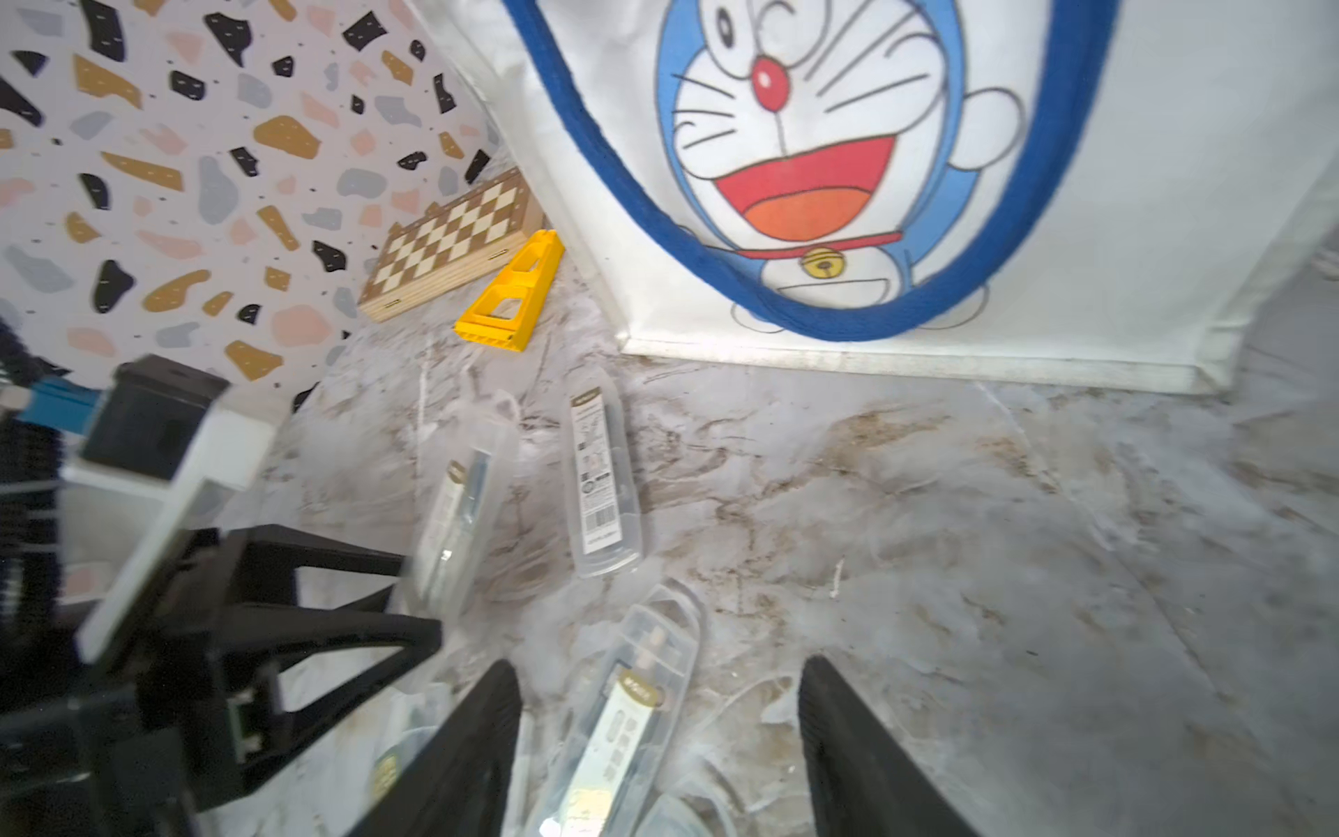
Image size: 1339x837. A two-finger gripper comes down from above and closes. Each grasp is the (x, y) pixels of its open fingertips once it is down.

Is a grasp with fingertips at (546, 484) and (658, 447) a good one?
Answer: Yes

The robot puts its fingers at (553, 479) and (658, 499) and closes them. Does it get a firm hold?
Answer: Yes

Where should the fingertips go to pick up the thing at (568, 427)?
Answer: [[558, 499], [642, 448]]

